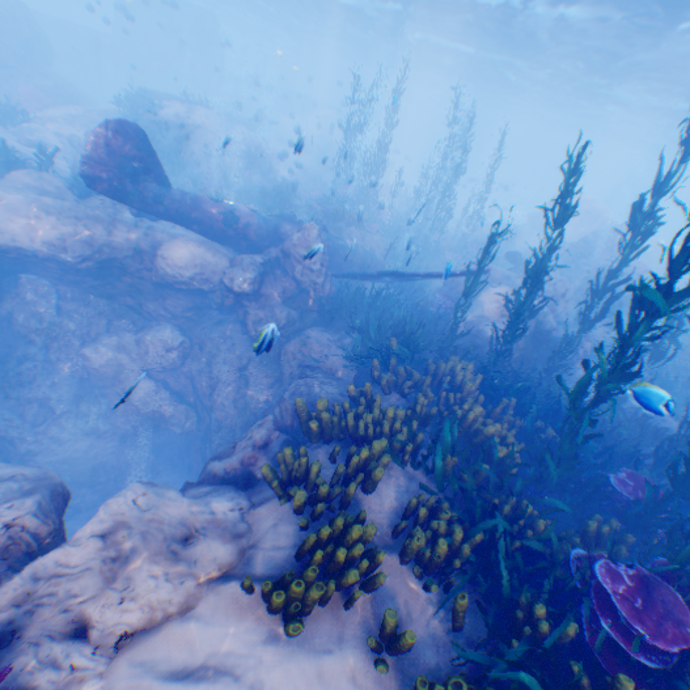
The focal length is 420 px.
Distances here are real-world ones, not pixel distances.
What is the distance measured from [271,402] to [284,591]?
6.18m

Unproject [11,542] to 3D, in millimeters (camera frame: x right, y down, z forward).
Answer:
(-3767, 2256, 4836)

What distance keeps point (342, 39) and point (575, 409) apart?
53256 millimetres

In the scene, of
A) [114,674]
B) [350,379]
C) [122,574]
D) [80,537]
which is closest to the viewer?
[114,674]

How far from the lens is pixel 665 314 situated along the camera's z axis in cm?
542

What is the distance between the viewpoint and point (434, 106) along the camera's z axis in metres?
80.4

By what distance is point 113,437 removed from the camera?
45.1 feet

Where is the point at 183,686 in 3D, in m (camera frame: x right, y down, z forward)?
(-1.48, 3.17, 3.77)

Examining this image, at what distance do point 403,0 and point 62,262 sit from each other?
27.8 m

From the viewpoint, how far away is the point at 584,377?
20.0ft

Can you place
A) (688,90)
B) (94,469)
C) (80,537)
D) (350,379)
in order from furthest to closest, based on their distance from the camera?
(688,90), (94,469), (350,379), (80,537)

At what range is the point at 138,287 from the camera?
1353cm

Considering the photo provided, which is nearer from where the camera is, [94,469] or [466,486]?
[466,486]

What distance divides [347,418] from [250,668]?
351 centimetres

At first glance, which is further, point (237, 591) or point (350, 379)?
point (350, 379)

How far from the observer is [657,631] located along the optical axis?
401 centimetres

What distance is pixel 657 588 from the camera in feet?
14.4

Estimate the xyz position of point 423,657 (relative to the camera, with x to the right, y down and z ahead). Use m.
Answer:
(0.87, 3.45, 4.36)

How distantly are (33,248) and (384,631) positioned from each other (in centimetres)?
1280

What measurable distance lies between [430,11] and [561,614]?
112ft

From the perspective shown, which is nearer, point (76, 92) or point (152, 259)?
point (152, 259)

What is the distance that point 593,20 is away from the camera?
68.7 ft

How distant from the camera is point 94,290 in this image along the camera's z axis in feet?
44.2
